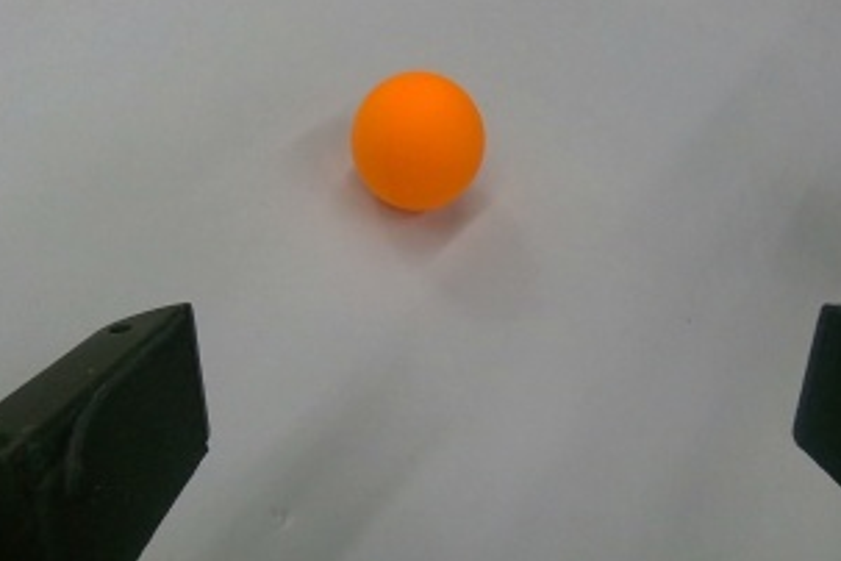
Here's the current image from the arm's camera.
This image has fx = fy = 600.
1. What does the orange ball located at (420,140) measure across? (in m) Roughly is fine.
0.04
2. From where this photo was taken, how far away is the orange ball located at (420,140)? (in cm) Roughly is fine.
17
